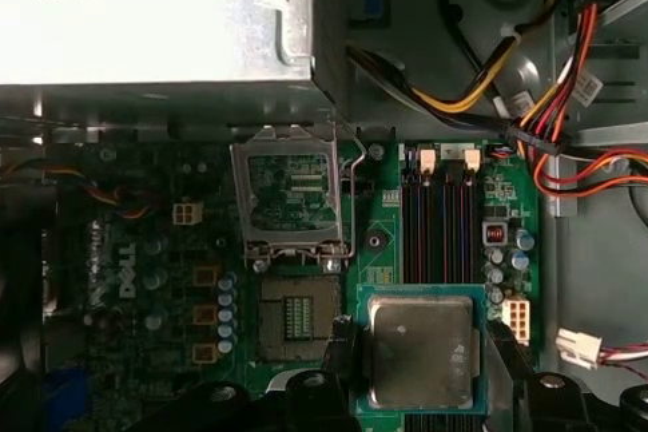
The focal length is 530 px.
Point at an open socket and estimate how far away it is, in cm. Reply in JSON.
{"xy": [297, 317], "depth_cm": 25.5}
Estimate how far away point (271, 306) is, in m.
0.253
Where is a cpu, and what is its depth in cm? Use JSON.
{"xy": [422, 351], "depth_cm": 14.8}
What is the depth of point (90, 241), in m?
0.255
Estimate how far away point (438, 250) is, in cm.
25.2
